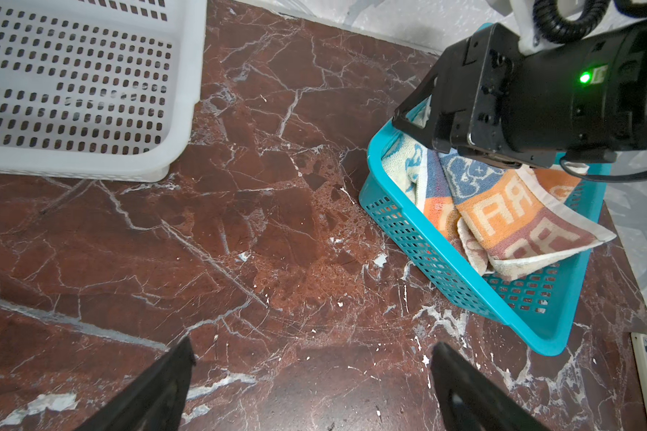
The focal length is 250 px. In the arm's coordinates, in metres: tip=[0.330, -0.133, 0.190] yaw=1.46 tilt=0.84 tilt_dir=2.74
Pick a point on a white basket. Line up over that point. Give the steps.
White basket: at (82, 75)
Spot straight below the gripper: (256, 327)
Offset right in the image ≈ -0.203 m
Offset up in the image ≈ 0.245 m
Image right, in the arm's axes = (cos(yaw), sin(yaw)) = (cos(1.46), sin(1.46)) = (0.111, 0.994)
Image up, in the arm's axes = (-sin(yaw), cos(yaw)) = (-0.994, 0.111)
Move = offset right * image right + offset up * image up = -0.203 * (0.111, 0.994) + 0.245 * (-0.994, 0.111) = (-0.266, -0.175) m
New position = tip + move = (0.330, -0.133) + (-0.266, -0.175) = (0.064, -0.308) m
Distance to move = sqrt((-0.266)^2 + (-0.175)^2) = 0.318 m
Lined up to begin with (within 0.02 m)? 0.318 >= 0.02, so no
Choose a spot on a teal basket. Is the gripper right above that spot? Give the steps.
Teal basket: at (531, 304)
Spot straight below the gripper: (256, 327)
Offset right in the image ≈ 0.288 m
Offset up in the image ≈ 0.018 m
Image right, in the arm's axes = (cos(yaw), sin(yaw)) = (cos(1.46), sin(1.46)) = (0.111, 0.994)
Image up, in the arm's axes = (-sin(yaw), cos(yaw)) = (-0.994, 0.111)
Move = offset right * image right + offset up * image up = 0.288 * (0.111, 0.994) + 0.018 * (-0.994, 0.111) = (0.014, 0.288) m
New position = tip + move = (0.330, -0.133) + (0.014, 0.288) = (0.344, 0.155) m
Distance to move = sqrt(0.014^2 + 0.288^2) = 0.288 m
Lined up (within 0.02 m)? 0.288 >= 0.02, so no
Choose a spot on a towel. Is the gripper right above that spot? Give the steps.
Towel: at (527, 229)
Spot straight below the gripper: (256, 327)
Offset right in the image ≈ 0.311 m
Offset up in the image ≈ 0.099 m
Image right, in the arm's axes = (cos(yaw), sin(yaw)) = (cos(1.46), sin(1.46)) = (0.111, 0.994)
Image up, in the arm's axes = (-sin(yaw), cos(yaw)) = (-0.994, 0.111)
Move = offset right * image right + offset up * image up = 0.311 * (0.111, 0.994) + 0.099 * (-0.994, 0.111) = (-0.064, 0.320) m
New position = tip + move = (0.330, -0.133) + (-0.064, 0.320) = (0.266, 0.187) m
Distance to move = sqrt((-0.064)^2 + 0.320^2) = 0.326 m
Lined up (within 0.02 m)? 0.326 >= 0.02, so no
